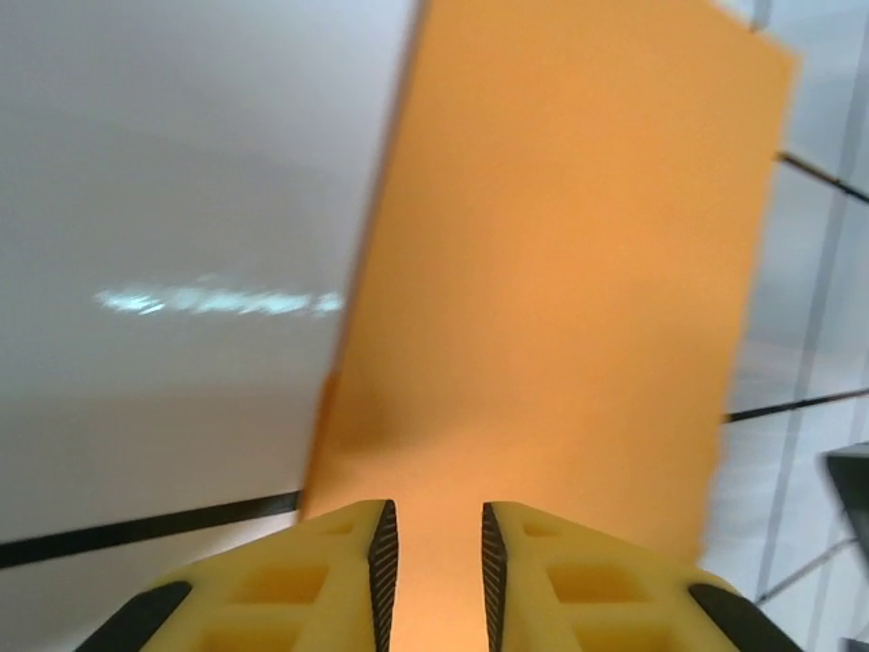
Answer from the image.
Which way should I jog the tool to line it up with the tile @ x=789, y=257, left or right? Reply in plain English.
It's right for the tile @ x=789, y=257.
In the wrist cam, what up/down offset separates the end effector's pointing axis from the tile @ x=789, y=257 (millimetres)? Reply in plain English.
2 millimetres up.
If the hand keeps moving straight where it points, how far until the fingertips are level with the tile @ x=789, y=257 (millimetres)? Reply in plain English.
139 millimetres along the approach axis.
